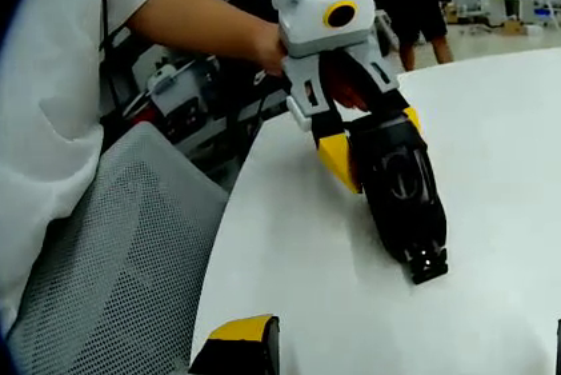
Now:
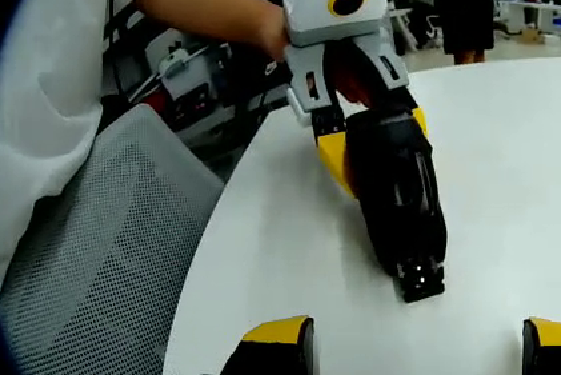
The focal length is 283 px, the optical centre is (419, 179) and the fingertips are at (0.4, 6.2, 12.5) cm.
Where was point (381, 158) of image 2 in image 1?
[382, 156]
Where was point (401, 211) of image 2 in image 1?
[404, 203]
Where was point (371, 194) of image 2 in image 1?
[375, 189]
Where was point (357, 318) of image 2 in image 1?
[370, 302]
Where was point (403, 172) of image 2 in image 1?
[403, 169]
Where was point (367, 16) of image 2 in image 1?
[357, 27]
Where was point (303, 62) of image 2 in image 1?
[300, 71]
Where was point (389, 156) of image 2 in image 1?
[389, 155]
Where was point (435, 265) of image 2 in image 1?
[437, 248]
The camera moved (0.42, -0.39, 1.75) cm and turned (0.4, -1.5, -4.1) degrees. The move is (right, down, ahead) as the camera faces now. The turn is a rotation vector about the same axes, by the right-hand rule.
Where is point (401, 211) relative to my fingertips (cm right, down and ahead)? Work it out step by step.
Same point in image 1: (404, 203)
Lens distortion: small
Without the rotation = (404, 203) rotated by (-0.4, 1.5, 4.1) degrees = (410, 204)
Disparity in x = 410 - 401 = 9 px, too small to triangulate
Estimated depth ≈ 15.0 cm
Right of the camera = (x - centre x) × depth / focal length = (401 - 419) × 15.0 / 283 = -1.0 cm
Down from the camera = (y - centre y) × depth / focal length = (211 - 179) × 15.0 / 283 = 1.7 cm
Offset = (right, down, depth) - fingertips = (-1.0, 1.7, 15.0) - (0.4, 6.2, 12.5) = (-1.4, -4.5, 2.5) cm
Between the fingers? no
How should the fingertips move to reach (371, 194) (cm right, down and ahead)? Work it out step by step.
Same point in image 1: (375, 189)
Lens distortion: too large to triangulate
Estimated depth ≈ 15.3 cm
Right of the camera = (x - centre x) × depth / focal length = (371 - 419) × 15.3 / 283 = -2.6 cm
Down from the camera = (y - centre y) × depth / focal length = (194 - 179) × 15.3 / 283 = 0.8 cm
Offset = (right, down, depth) - fingertips = (-2.6, 0.8, 15.3) - (0.4, 6.2, 12.5) = (-3.0, -5.4, 2.8) cm
Between the fingers? no
